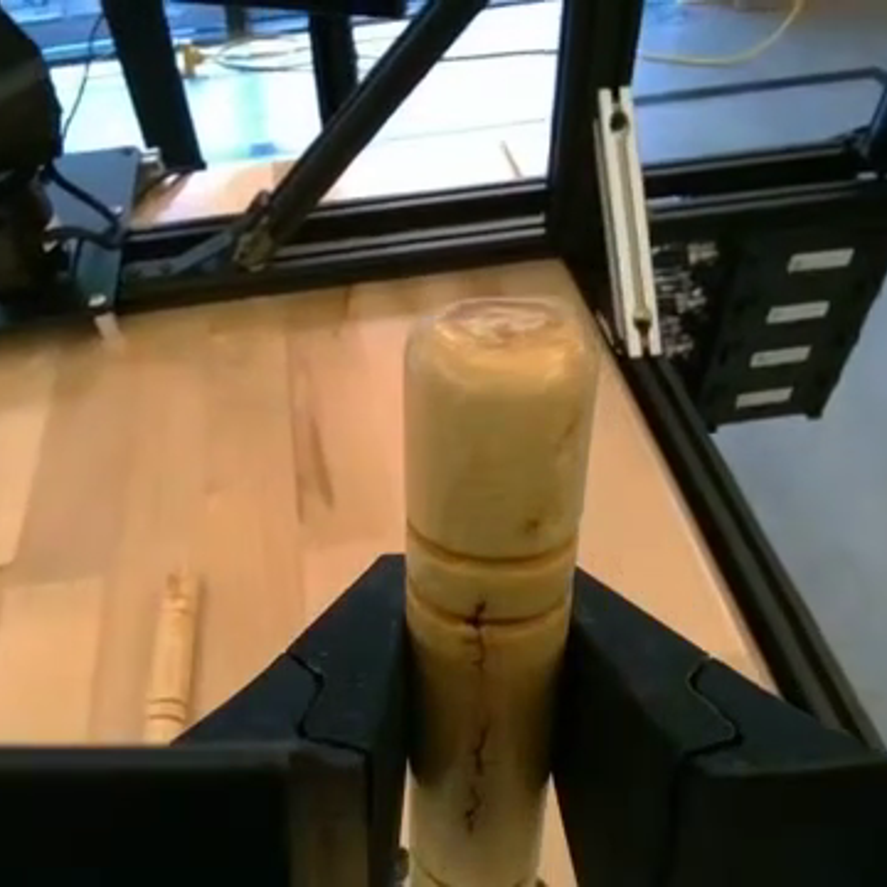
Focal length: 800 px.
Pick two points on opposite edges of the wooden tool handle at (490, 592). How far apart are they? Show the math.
Physical span ~ 1.5 cm
Edges: (410, 592), (570, 592)
Span in the image = 570 - 410 = 160 px
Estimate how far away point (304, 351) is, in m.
0.486
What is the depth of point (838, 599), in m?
1.229
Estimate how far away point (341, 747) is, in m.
0.058
